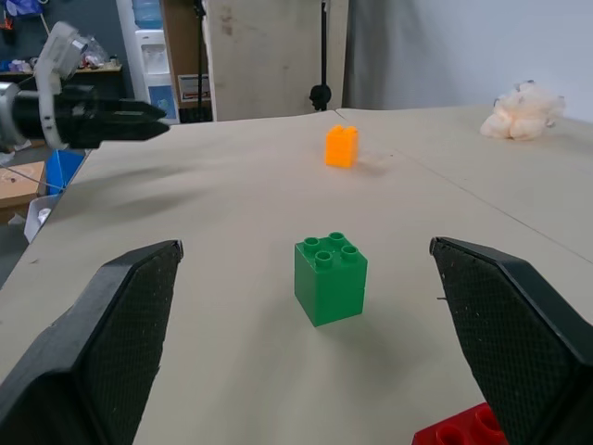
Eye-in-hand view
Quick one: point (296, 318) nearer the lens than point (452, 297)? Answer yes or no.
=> no
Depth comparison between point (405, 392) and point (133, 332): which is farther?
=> point (405, 392)
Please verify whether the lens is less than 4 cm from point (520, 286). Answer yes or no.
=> no
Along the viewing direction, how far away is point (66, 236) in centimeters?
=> ~29.6 cm
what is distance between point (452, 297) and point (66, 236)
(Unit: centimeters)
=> ~30.3 cm
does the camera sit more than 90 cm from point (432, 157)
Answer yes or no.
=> no
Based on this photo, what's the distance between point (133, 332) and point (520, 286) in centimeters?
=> ~7.5 cm
